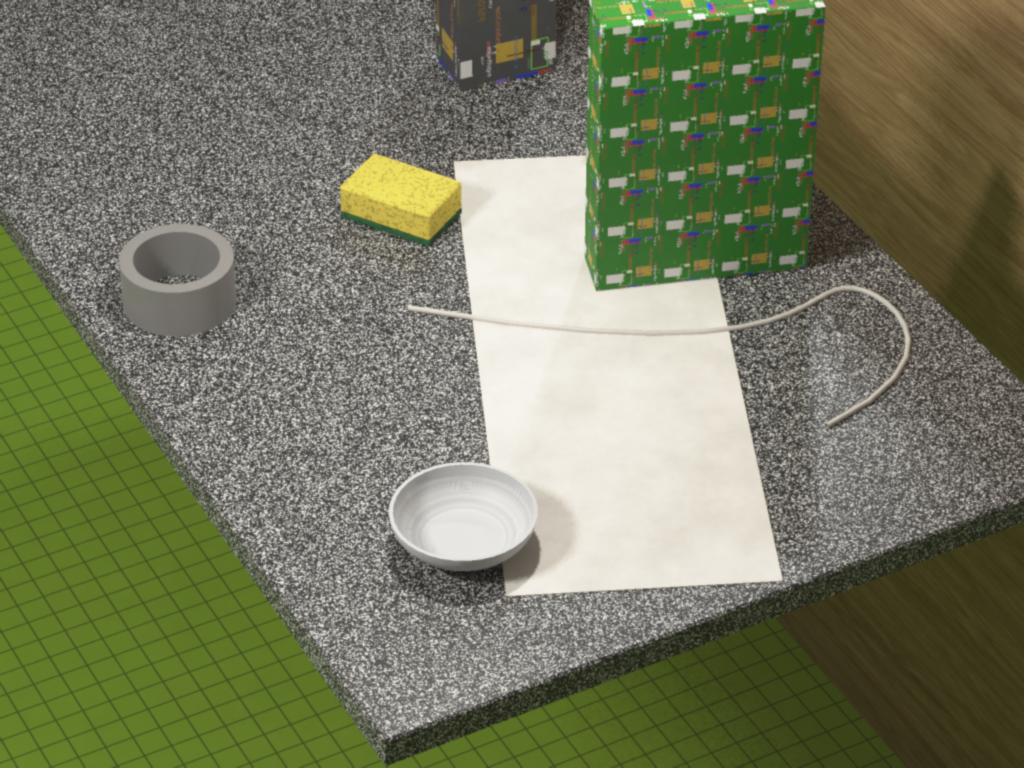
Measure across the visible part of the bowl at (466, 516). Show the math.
Actual size ≈ 11.8 cm
Endpoints: (389, 516), (536, 516)
Size in the image = 536 - 389 = 147 px
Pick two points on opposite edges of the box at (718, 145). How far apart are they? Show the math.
Actual size ≈ 19.8 cm
Endpoints: (587, 143), (814, 147)
Size in the image = √((814 - 587)² + (147 - 143)²) = 227 px
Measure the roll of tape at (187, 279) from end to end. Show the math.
Actual size ≈ 9.7 cm
Endpoints: (121, 284), (234, 276)
Size in the image = √((234 - 121)² + (284 - 276)²) = 113 px
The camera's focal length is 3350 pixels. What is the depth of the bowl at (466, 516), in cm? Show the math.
Depth = focal length · actual size / size in the image = 3350 · 11.8 / 147 = 268.9 cm
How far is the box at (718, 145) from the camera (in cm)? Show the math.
Depth = focal length · actual size / size in the image = 3350 · 19.8 / 227 = 292.2 cm
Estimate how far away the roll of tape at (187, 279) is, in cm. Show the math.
Depth = focal length · actual size / size in the image = 3350 · 9.7 / 113 = 287.6 cm
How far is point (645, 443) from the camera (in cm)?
279.4
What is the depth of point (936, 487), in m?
2.753
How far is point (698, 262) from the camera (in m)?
2.955
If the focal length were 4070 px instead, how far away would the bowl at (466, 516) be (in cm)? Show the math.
Depth = focal length · actual size / size in the image = 4070 · 11.8 / 147 = 326.7 cm
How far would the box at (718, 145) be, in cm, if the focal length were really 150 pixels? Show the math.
Depth = focal length · actual size / size in the image = 150 · 19.8 / 227 = 13.1 cm
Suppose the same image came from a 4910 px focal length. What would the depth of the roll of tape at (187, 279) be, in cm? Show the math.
Depth = focal length · actual size / size in the image = 4910 · 9.7 / 113 = 421.5 cm
